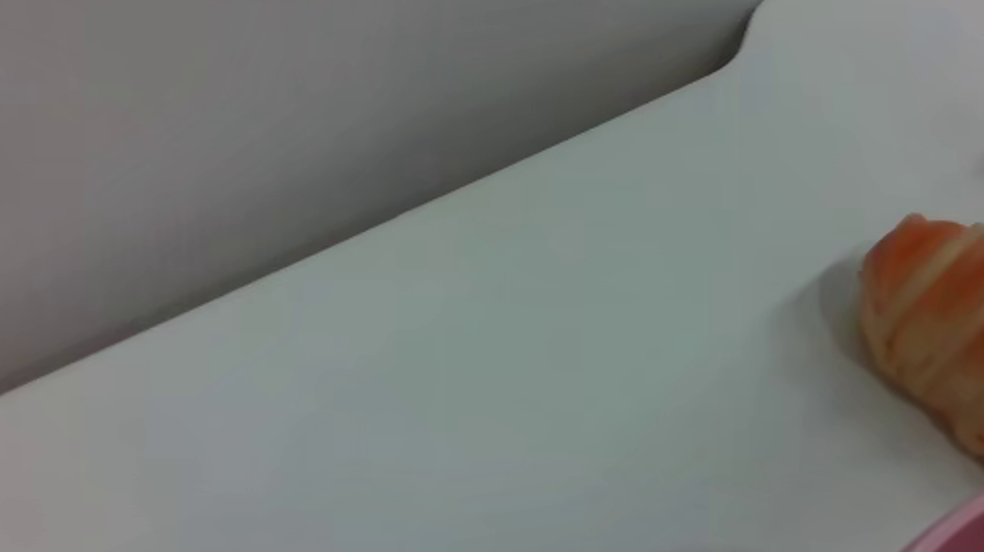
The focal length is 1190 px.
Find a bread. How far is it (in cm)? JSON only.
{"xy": [973, 326], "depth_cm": 33.9}
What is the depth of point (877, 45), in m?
0.48
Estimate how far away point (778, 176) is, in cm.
42.7
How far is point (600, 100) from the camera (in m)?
0.47
